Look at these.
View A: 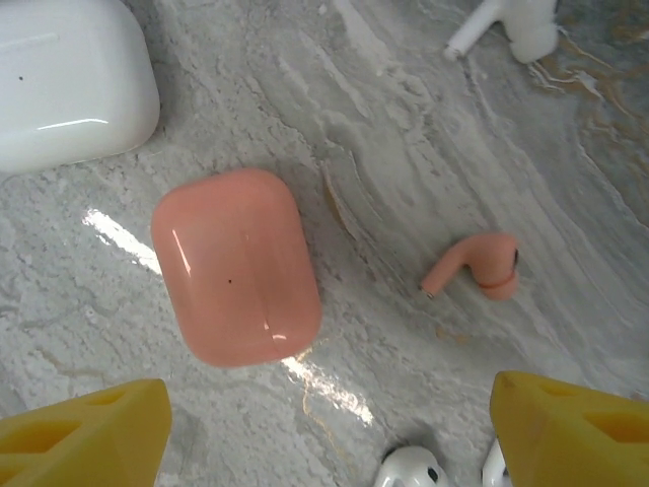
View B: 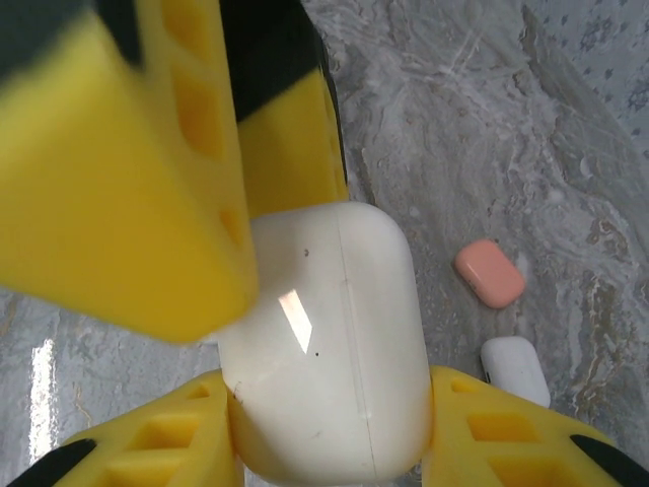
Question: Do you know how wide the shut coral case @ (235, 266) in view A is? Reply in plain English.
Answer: A grasp on the shut coral case @ (235, 266) in view A requires a jaw opening of about 4.4 centimeters.

